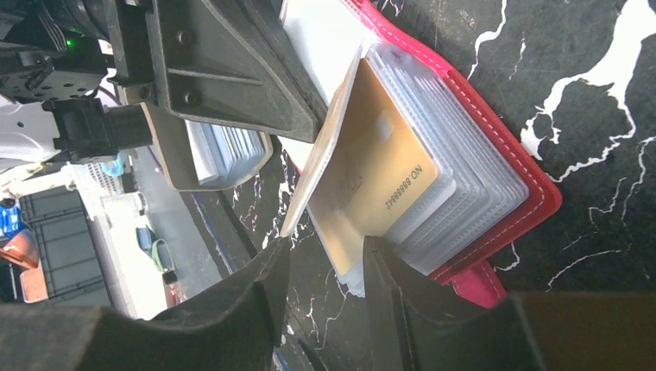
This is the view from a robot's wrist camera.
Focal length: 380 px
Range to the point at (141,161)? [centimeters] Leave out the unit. 84.6
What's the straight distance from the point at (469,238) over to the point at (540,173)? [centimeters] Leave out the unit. 3.3
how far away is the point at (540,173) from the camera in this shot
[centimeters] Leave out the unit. 11.4
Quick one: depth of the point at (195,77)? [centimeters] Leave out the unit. 19.7
